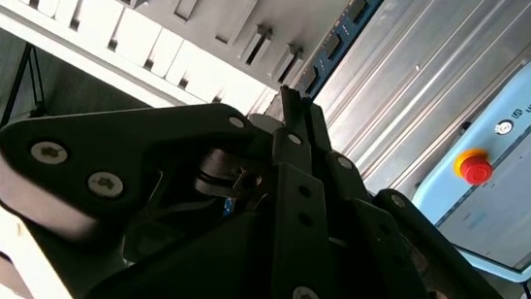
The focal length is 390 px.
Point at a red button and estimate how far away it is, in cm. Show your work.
Location: (476, 170)
Endpoints: (464, 178), (488, 162)
Size in the image = √((488 − 464)² + (178 − 162)²) = 29 px
True size ≈ 2.8 cm
Distance from the camera = focal length × true size / size in the image = 390 × 2.8 / 29 = 37.7 cm
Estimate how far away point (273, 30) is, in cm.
37.2
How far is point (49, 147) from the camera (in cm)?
7.7
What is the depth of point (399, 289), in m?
0.078
